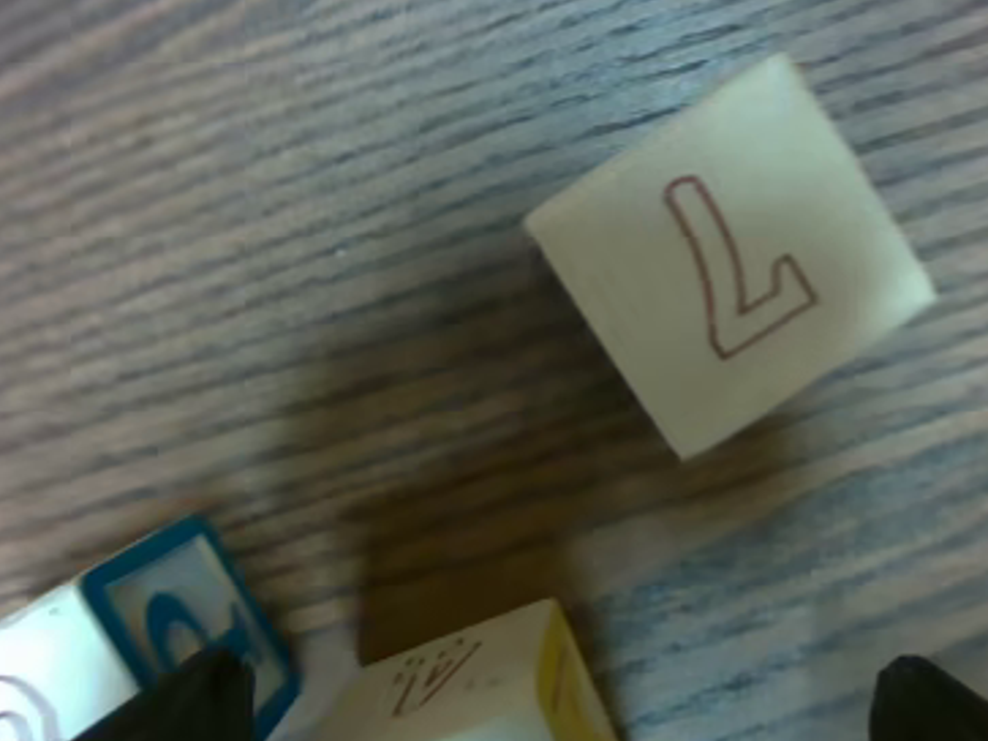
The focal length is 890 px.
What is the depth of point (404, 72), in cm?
11.3
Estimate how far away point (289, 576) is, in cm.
12.2
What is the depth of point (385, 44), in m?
0.113
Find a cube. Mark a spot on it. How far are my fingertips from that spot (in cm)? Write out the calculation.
Where the fingertips would meet: pixel (583, 700), depth ≈ 9.5 cm
Cube: pixel (722, 243), depth ≈ 8.5 cm
Forward = object depth − fingertip depth = 8.5 − 9.5 = -1.0 cm
Right of the fingertips ≈ 1.3 cm
Down from the fingertips ≈ -4.7 cm
Straight-line distance = √(forward² + right² + down²) = √((-1.0)² + 1.3² + (-4.7)²) = 5.0 cm
